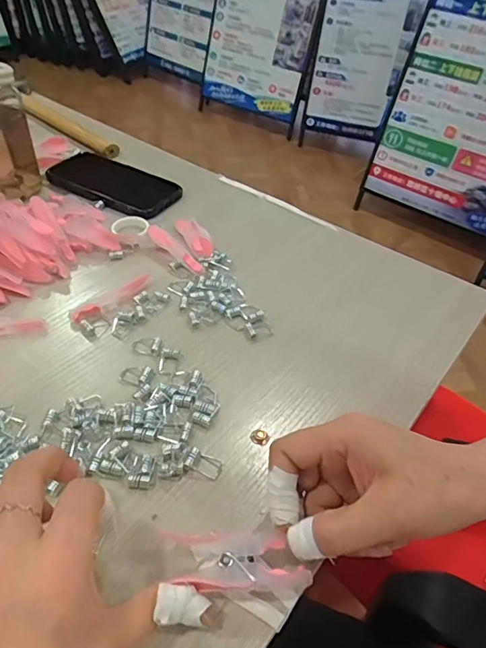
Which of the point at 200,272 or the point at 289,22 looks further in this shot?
the point at 289,22

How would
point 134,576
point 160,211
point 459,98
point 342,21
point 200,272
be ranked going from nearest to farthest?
point 134,576
point 200,272
point 160,211
point 459,98
point 342,21

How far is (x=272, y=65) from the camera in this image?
253.1cm

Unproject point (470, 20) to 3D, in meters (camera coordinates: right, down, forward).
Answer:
(0.789, -1.051, 1.663)

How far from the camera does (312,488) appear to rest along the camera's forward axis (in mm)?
266

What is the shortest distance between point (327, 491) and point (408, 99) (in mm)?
1954

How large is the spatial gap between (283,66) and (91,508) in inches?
106.68

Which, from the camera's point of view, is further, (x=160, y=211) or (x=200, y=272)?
(x=160, y=211)

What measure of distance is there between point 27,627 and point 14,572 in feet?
0.064

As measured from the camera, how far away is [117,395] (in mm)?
344

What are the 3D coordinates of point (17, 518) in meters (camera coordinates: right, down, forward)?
(-0.093, 0.081, 0.199)

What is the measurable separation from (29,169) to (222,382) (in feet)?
1.215

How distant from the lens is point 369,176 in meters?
1.996

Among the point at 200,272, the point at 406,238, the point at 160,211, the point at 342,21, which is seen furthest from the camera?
the point at 342,21

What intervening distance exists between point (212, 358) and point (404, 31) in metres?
2.291

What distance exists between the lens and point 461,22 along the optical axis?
5.499ft

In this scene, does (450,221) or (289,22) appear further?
(289,22)

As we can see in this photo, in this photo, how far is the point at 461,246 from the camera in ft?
6.401

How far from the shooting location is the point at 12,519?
0.199 metres

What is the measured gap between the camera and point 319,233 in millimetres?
516

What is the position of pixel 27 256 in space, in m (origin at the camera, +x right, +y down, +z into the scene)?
(-0.188, -0.059, 0.420)

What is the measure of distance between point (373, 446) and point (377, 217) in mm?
1991

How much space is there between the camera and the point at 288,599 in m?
0.250
